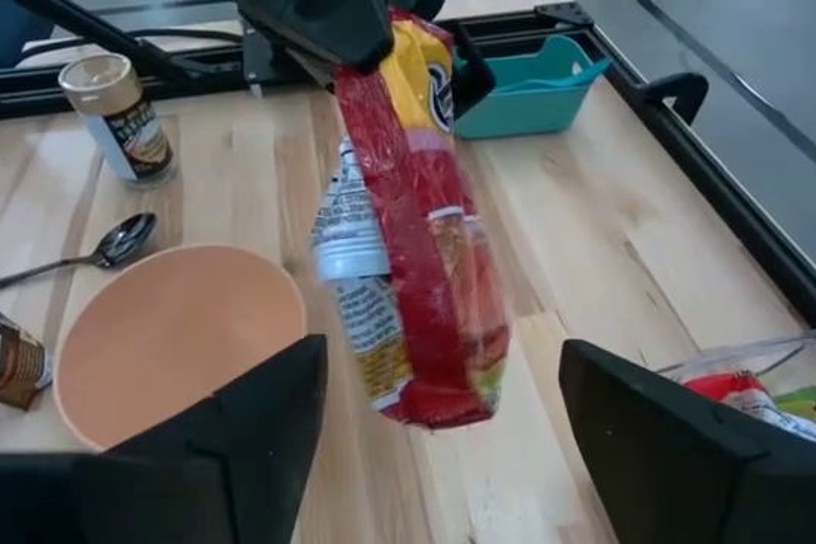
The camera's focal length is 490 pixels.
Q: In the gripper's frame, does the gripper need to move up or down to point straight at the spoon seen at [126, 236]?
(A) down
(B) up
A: A
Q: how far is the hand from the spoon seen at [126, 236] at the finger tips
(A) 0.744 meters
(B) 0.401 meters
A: B
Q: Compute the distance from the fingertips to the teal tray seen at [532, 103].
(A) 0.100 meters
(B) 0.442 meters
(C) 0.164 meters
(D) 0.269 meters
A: B
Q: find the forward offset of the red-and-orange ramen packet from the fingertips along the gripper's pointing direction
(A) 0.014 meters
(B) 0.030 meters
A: B
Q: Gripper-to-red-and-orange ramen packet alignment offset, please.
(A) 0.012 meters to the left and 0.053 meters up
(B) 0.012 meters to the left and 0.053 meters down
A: A
